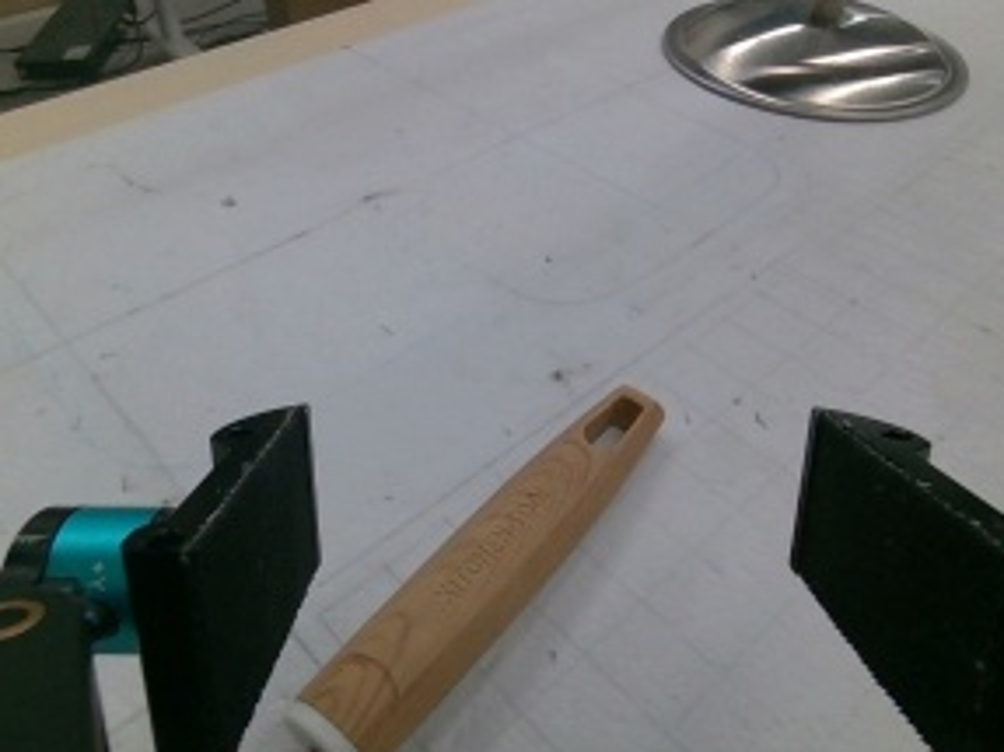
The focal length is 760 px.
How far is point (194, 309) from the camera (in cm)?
24.9
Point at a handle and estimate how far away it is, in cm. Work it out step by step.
Location: (495, 568)
Opposite edges: (447, 543), (522, 611)
Apparent span = √((522 − 447)² + (611 − 543)²) = 101 px
Actual span ≈ 2.2 cm
Depth = focal length × actual span ÷ apparent span = 760 × 2.2 ÷ 101 = 16.6 cm
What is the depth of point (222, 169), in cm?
30.9
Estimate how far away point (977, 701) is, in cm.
7.1
